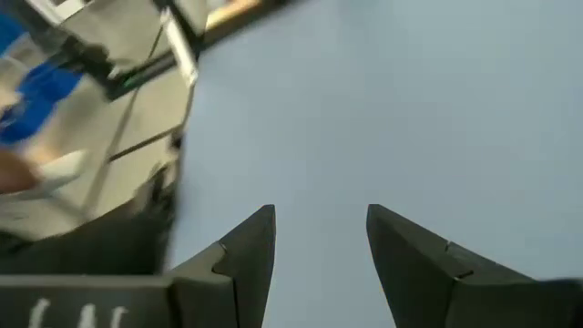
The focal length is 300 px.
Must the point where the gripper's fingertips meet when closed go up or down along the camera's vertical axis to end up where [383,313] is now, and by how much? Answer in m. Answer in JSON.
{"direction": "down", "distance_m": 0.098}

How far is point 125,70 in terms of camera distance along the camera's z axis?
2.306 feet

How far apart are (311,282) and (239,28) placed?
0.557m

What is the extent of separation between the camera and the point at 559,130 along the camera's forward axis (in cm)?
25.1

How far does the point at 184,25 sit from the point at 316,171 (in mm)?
479

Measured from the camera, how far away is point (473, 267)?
0.199 feet

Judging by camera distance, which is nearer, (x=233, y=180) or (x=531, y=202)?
(x=531, y=202)

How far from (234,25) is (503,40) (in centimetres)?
49.3

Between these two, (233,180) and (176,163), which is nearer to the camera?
(233,180)

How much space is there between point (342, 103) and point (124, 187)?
204.4cm

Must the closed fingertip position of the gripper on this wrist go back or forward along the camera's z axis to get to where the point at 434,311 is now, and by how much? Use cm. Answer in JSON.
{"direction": "back", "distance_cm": 4.5}

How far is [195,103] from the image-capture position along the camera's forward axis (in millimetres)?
532

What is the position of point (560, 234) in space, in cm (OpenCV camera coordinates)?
(19.3, 5.0, 21.1)

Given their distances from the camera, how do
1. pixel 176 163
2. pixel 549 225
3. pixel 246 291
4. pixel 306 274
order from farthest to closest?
pixel 176 163, pixel 306 274, pixel 549 225, pixel 246 291

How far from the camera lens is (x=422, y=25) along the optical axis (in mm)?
398

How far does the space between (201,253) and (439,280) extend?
53mm

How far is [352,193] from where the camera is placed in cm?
30.1

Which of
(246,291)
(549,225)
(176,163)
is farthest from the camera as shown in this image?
(176,163)

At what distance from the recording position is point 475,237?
0.762 ft

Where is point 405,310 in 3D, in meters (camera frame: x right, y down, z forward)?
(0.030, 0.038, 0.077)

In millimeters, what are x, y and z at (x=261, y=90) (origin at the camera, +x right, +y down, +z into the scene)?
(-50, -118, 468)

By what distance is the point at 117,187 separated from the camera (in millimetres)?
2034

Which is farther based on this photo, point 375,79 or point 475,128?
point 375,79

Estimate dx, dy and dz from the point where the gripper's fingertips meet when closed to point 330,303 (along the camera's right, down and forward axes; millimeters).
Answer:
(21, 100, 141)

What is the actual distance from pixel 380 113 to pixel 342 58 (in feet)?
0.427

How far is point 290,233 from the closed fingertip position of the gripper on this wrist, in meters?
0.203

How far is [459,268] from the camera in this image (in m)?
0.060
